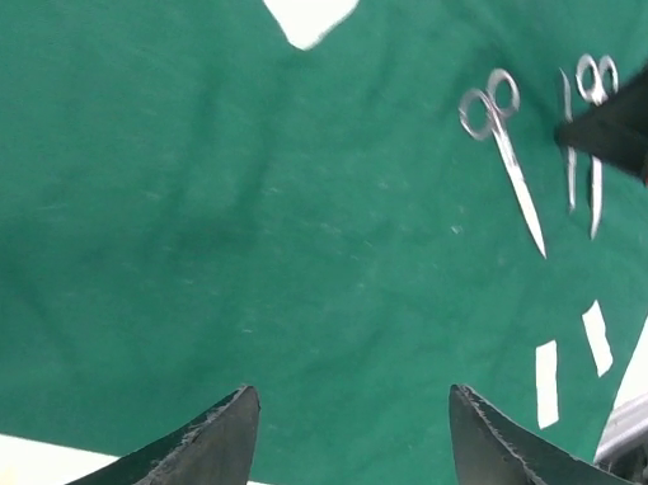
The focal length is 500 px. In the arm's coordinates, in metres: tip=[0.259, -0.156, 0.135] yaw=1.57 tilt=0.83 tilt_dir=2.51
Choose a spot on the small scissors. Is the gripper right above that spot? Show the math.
Small scissors: at (496, 113)
Where the gripper would land: (228, 315)
Offset right in the image: about 0.180 m
Offset up in the image: about 0.115 m
Image right, in the arm's axes = (cos(yaw), sin(yaw)) = (cos(1.57), sin(1.57)) = (0.001, 1.000)
Image up, in the arm's axes = (-sin(yaw), cos(yaw)) = (-1.000, 0.001)
Move = offset right * image right + offset up * image up = 0.180 * (0.001, 1.000) + 0.115 * (-1.000, 0.001) = (-0.115, 0.180) m
New position = tip + move = (0.259, -0.156) + (-0.115, 0.180) = (0.144, 0.024) m
Distance to move = sqrt((-0.115)^2 + 0.180^2) = 0.214 m
Lined up (within 0.02 m)? 0.214 >= 0.02, so no
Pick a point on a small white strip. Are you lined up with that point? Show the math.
Small white strip: at (546, 352)
Where the gripper would land: (228, 315)
Offset right in the image: about 0.257 m
Offset up in the image: about -0.061 m
Image right, in the arm's axes = (cos(yaw), sin(yaw)) = (cos(1.57), sin(1.57)) = (0.001, 1.000)
Image up, in the arm's axes = (-sin(yaw), cos(yaw)) = (-1.000, 0.001)
Move = offset right * image right + offset up * image up = 0.257 * (0.001, 1.000) + (-0.061) * (-1.000, 0.001) = (0.061, 0.257) m
New position = tip + move = (0.259, -0.156) + (0.061, 0.257) = (0.320, 0.101) m
Distance to move = sqrt(0.061^2 + 0.257^2) = 0.264 m
Lined up (within 0.02 m)? 0.264 >= 0.02, so no
